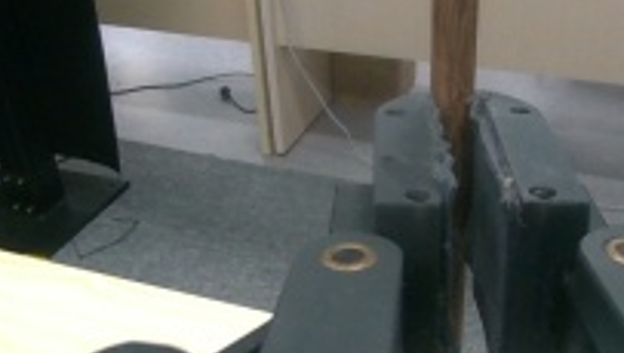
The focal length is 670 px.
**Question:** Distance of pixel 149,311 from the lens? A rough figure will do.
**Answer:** about 48 cm

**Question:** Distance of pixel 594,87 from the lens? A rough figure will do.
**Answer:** about 211 cm

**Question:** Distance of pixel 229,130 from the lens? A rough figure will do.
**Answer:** about 203 cm

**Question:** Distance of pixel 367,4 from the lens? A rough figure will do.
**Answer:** about 154 cm

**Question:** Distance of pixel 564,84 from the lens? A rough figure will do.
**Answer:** about 214 cm

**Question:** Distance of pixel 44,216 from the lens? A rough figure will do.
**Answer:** about 168 cm

